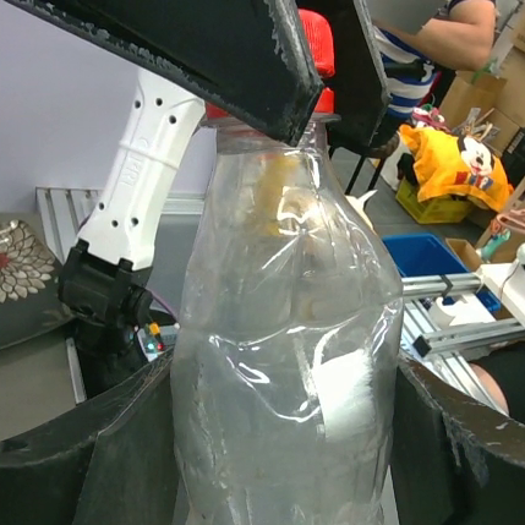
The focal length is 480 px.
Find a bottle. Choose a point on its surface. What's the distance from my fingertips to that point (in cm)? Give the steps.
Where the fingertips would meet: at (284, 356), depth ~ 14.9 cm
Bottle: at (288, 367), depth ~ 10.0 cm
Forward = object depth - fingertip depth = 10.0 - 14.9 = -4.9 cm
Right of the fingertips ~ 0.0 cm
Down from the fingertips ~ -0.4 cm
Straight-line distance = sqrt(forward**2 + right**2 + down**2) = sqrt((-4.9)**2 + 0.0**2 + (-0.4)**2) = 4.9 cm
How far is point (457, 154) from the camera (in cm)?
262.2
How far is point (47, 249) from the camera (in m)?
0.634
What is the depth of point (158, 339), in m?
0.624
